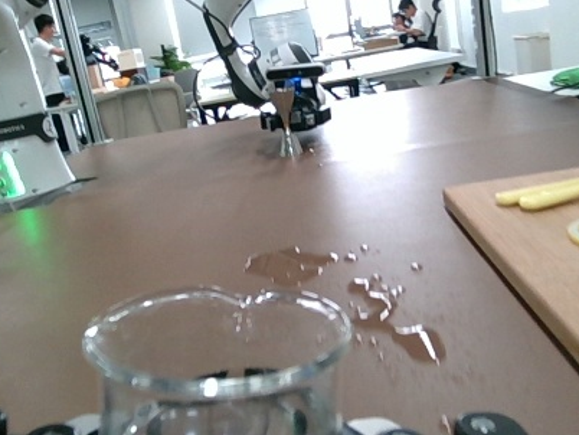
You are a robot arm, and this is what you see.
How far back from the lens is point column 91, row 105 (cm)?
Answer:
165.1
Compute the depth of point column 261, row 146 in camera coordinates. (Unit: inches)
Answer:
44.4
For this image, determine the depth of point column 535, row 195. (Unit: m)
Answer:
0.486
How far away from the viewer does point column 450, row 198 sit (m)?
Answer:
0.551
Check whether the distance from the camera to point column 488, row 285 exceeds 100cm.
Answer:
no
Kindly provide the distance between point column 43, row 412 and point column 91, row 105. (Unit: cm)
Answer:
145.3
